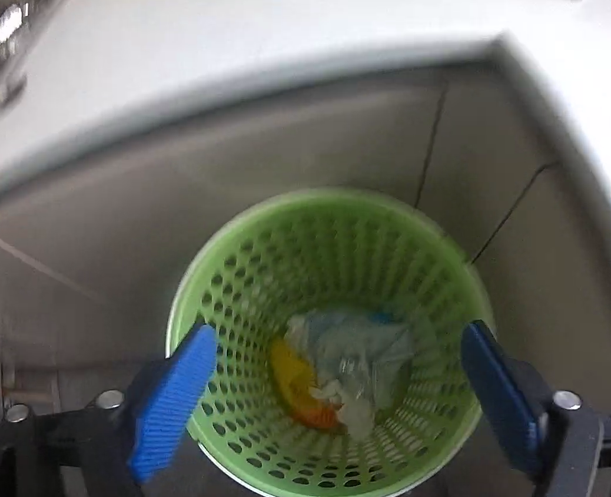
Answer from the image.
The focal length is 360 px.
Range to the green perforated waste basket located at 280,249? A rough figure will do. 37 centimeters
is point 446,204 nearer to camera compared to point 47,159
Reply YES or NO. NO
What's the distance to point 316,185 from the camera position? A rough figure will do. 32 centimeters
